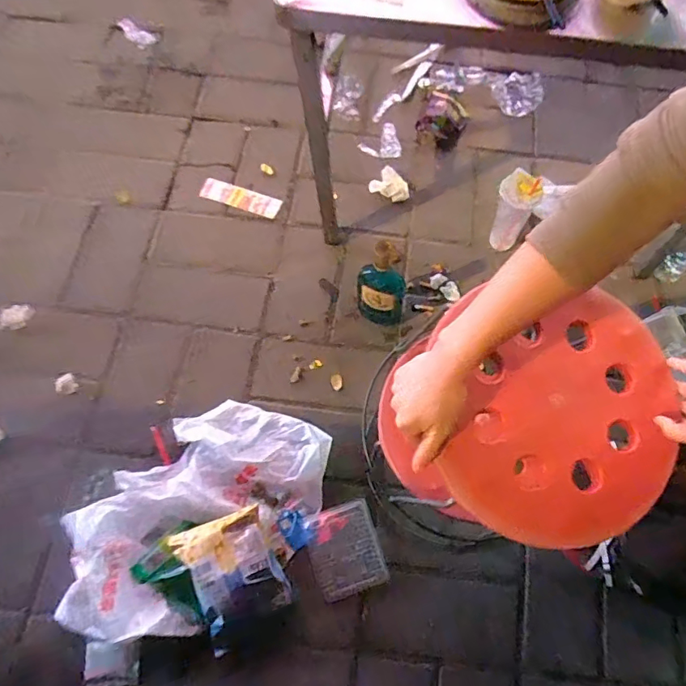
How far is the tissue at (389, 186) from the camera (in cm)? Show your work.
Edges: (380, 171), (409, 198)
True size ≈ 8.4 cm
Size in the image = √((409 - 380)² + (198 - 171)²) = 40 px
Focal length ≈ 490 px
Depth = focal length · true size / size in the image = 490 · 8.4 / 40 = 102.9 cm
